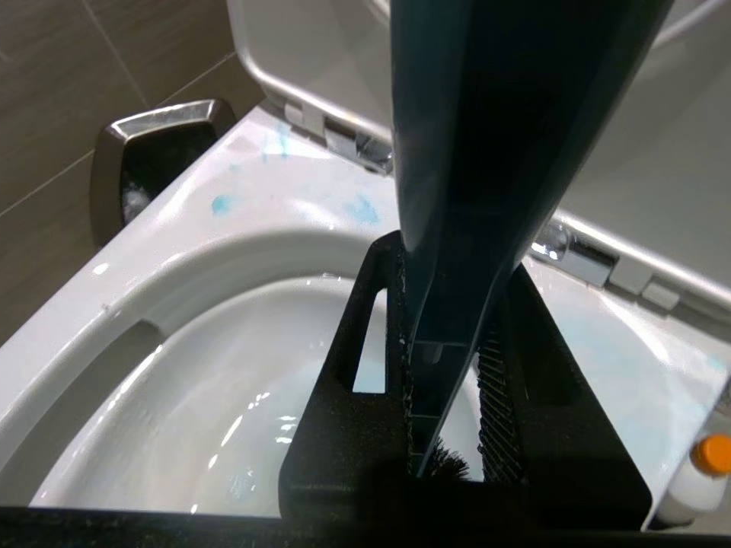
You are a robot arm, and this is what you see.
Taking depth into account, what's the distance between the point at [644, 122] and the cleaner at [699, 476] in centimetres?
approximately 32.7 cm
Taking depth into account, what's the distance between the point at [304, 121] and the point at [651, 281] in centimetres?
approximately 27.6 cm
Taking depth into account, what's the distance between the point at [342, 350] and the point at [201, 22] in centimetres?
approximately 72.6 cm
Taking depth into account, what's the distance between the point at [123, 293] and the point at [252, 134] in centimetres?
approximately 16.4 cm
